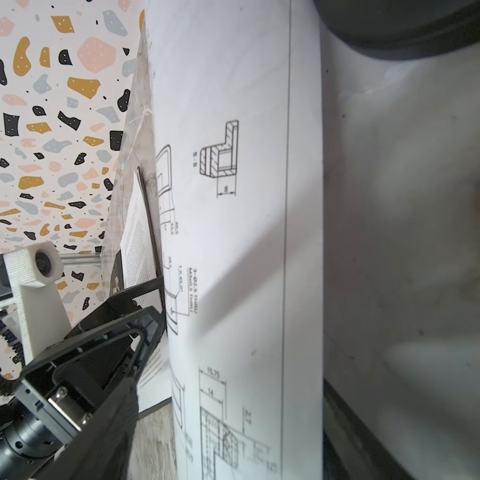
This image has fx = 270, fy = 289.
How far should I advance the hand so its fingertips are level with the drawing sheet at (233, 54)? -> 2 in.
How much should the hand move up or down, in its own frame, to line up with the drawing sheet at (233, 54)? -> 4 in up.
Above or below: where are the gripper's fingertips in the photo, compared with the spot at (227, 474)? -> Above.
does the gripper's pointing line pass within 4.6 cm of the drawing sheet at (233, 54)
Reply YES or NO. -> NO.
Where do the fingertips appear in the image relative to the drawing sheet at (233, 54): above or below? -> Below.
